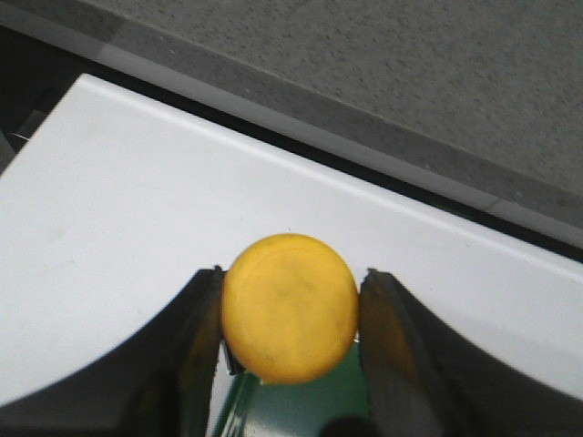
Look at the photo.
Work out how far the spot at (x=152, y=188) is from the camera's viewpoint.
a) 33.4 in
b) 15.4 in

b

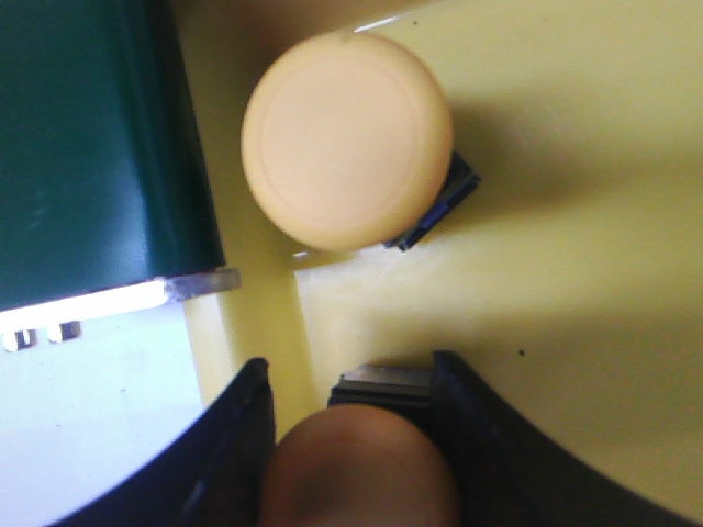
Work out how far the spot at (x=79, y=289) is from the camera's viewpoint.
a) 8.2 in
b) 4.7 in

b

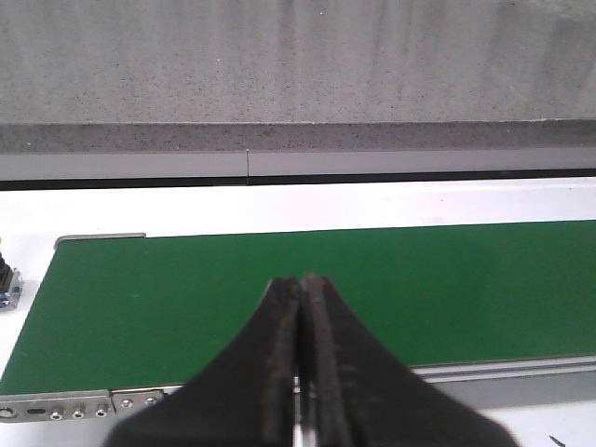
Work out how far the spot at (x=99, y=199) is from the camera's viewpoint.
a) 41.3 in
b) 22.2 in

b

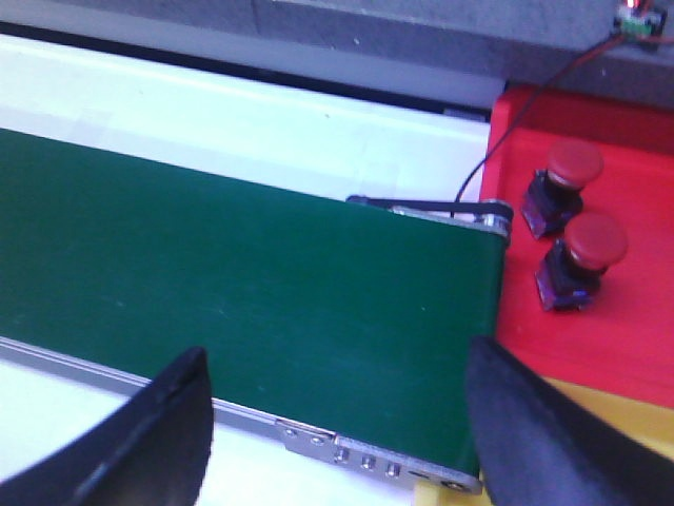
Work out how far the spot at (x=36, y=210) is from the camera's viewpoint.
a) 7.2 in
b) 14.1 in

b

